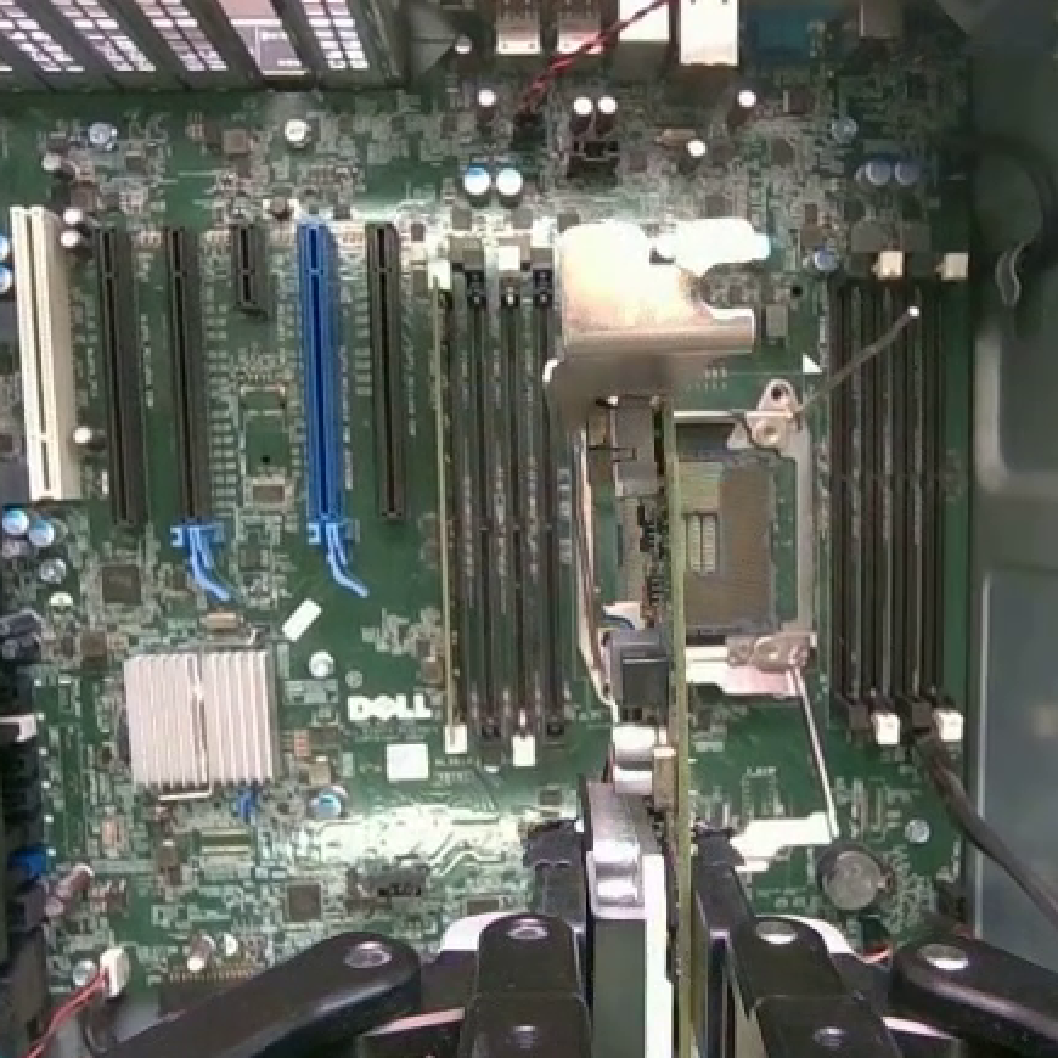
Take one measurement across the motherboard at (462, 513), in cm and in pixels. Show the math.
True span ≈ 30.2 cm
Opposite edges: (4, 544), (965, 480)
Span in pixels = √((965 − 4)² + (544 − 480)²) = 963 px
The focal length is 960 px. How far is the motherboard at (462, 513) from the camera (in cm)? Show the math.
Distance = focal length × true span / span in pixels = 960 × 30.2 / 963 = 30.1 cm
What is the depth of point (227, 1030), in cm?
8.9
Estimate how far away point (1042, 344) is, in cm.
27.6
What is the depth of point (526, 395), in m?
0.299
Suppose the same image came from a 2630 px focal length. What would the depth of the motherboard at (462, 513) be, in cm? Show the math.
Distance = focal length × true span / span in pixels = 2630 × 30.2 / 963 = 82.5 cm
